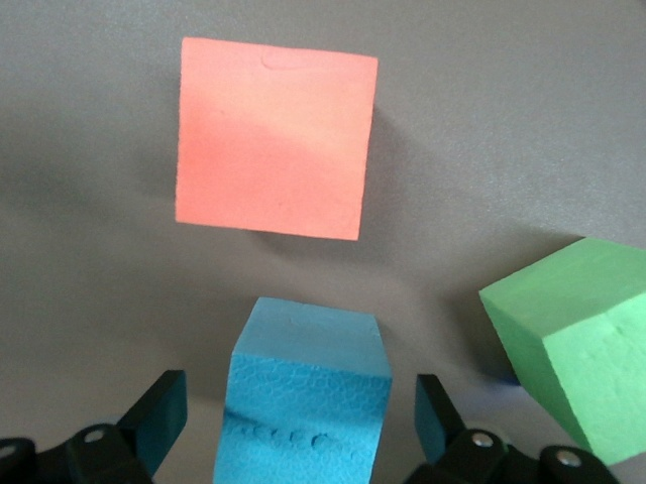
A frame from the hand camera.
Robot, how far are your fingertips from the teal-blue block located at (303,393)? approximately 0.030 metres
